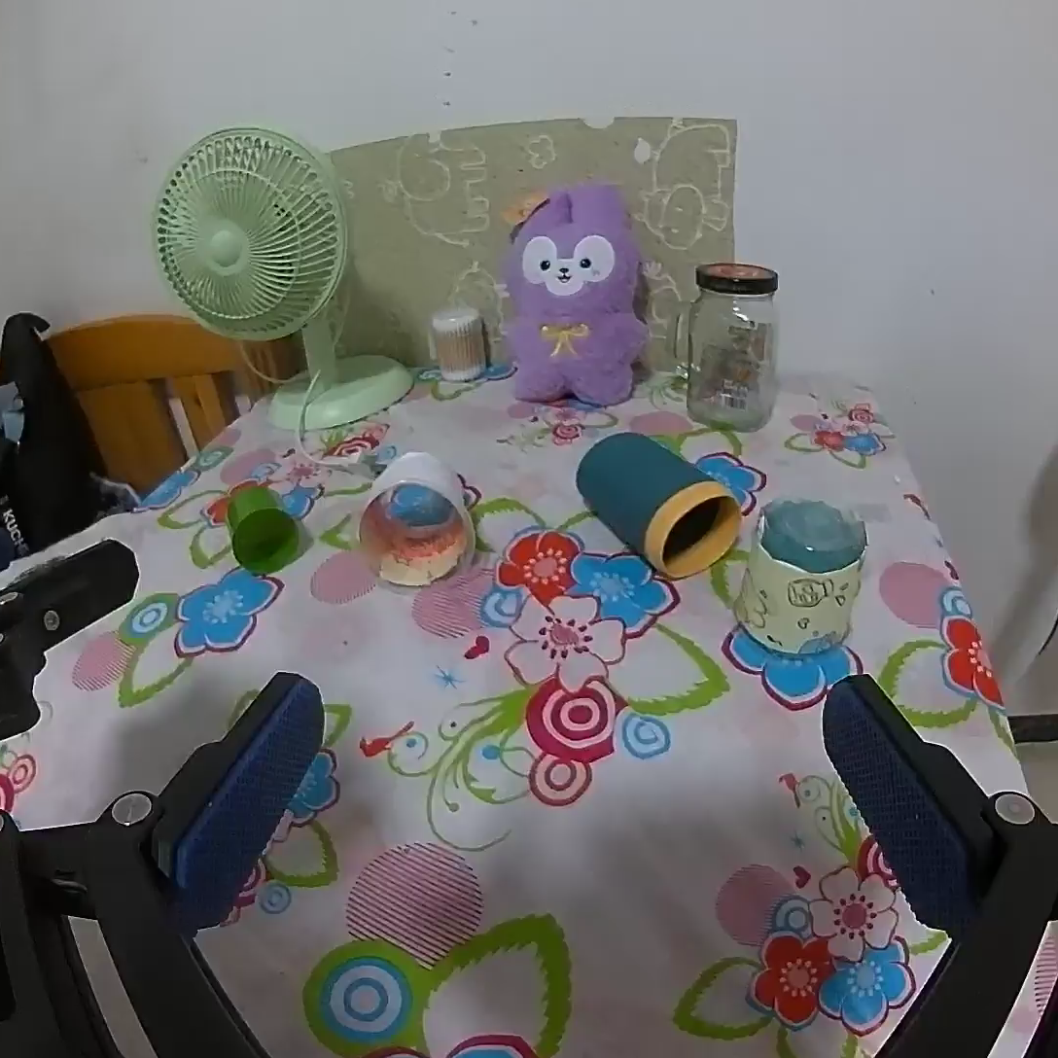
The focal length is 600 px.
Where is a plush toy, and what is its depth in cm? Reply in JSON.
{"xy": [575, 337], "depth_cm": 55.3}
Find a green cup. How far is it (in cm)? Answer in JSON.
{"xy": [266, 535], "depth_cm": 40.6}
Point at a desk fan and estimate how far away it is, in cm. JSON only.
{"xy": [250, 215], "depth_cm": 42.5}
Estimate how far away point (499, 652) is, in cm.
32.7
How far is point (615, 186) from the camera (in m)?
0.561
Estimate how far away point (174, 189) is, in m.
0.414
